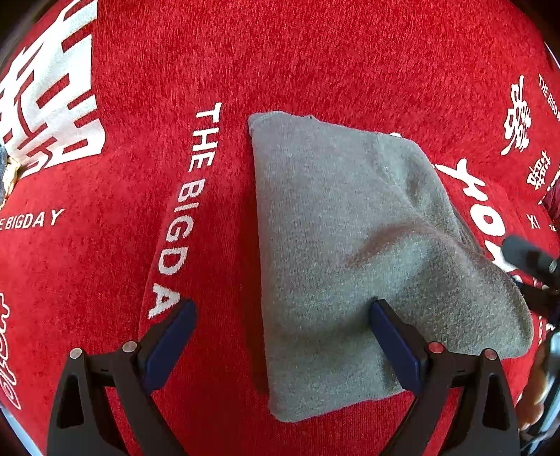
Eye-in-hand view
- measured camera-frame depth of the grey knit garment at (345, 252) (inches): 4.8
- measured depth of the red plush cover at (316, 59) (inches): 7.4
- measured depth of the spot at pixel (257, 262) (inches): 7.1
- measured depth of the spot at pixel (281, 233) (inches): 5.3
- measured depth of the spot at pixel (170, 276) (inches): 6.9
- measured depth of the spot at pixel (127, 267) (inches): 7.0
